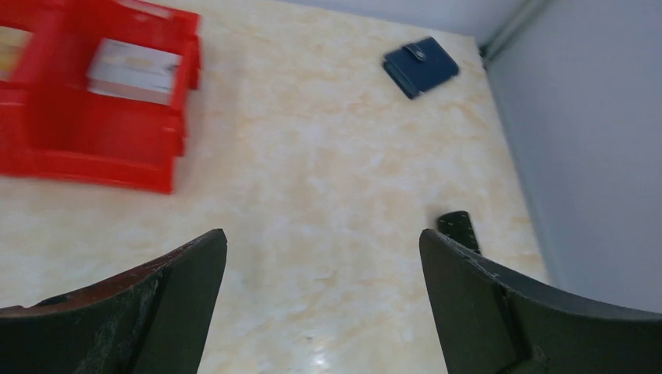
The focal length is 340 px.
Only counting the approach direction, the red tray at [86, 136] is forward of the fingertip plane by 17.7cm.
Along where the gripper points, the separation between its tips and the wallet at [419, 65] is 37.4cm.
The lateral move that lines the hand up with the wallet at [419, 65] is 13.4cm right.
In the left-right direction, the red tray at [86, 136] is displaced from the claw by 24.1cm left.
